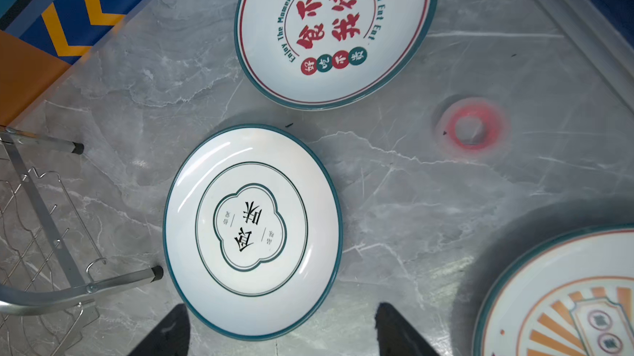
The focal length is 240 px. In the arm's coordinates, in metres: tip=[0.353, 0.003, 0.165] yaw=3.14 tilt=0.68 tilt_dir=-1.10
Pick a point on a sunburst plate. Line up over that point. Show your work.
Sunburst plate: at (563, 324)
Where the gripper would land: (330, 255)
Offset right in the image ~ 0.163 m
Offset up in the image ~ -0.039 m
Image right, in the arm's axes = (cos(yaw), sin(yaw)) = (cos(3.14), sin(3.14)) = (-1.000, 0.002)
Image up, in the arm's axes = (-sin(yaw), cos(yaw)) = (-0.002, -1.000)
Move = offset right * image right + offset up * image up = 0.163 * (-1.000, 0.002) + (-0.039) * (-0.002, -1.000) = (-0.163, 0.039) m
Target = tip + move = (0.353, 0.003) + (-0.163, 0.039) = (0.190, 0.042) m
Length of the move = sqrt((-0.163)**2 + 0.039**2) = 0.168 m
Already lined up (within 0.02 m)? 0.168 >= 0.02, so no
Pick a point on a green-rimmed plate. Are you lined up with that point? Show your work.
Green-rimmed plate: at (251, 230)
Where the gripper would land: (330, 255)
Offset right in the image ~ -0.087 m
Offset up in the image ~ 0.019 m
Image right, in the arm's axes = (cos(yaw), sin(yaw)) = (cos(3.14), sin(3.14)) = (-1.000, 0.002)
Image up, in the arm's axes = (-sin(yaw), cos(yaw)) = (-0.002, -1.000)
Move = offset right * image right + offset up * image up = -0.087 * (-1.000, 0.002) + 0.019 * (-0.002, -1.000) = (0.087, -0.019) m
Target = tip + move = (0.353, 0.003) + (0.087, -0.019) = (0.440, -0.016) m
Length of the move = sqrt(0.087**2 + (-0.019)**2) = 0.089 m
Lined up (within 0.02 m)? 0.089 >= 0.02, so no
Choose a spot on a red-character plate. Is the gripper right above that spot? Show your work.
Red-character plate: at (334, 30)
Where the gripper would land: (330, 255)
Offset right in the image ~ 0.009 m
Offset up in the image ~ 0.213 m
Image right, in the arm's axes = (cos(yaw), sin(yaw)) = (cos(3.14), sin(3.14)) = (-1.000, 0.002)
Image up, in the arm's axes = (-sin(yaw), cos(yaw)) = (-0.002, -1.000)
Move = offset right * image right + offset up * image up = 0.009 * (-1.000, 0.002) + 0.213 * (-0.002, -1.000) = (-0.009, -0.213) m
Target = tip + move = (0.353, 0.003) + (-0.009, -0.213) = (0.344, -0.210) m
Length of the move = sqrt((-0.009)**2 + (-0.213)**2) = 0.213 m
Lined up (within 0.02 m)? 0.213 >= 0.02, so no
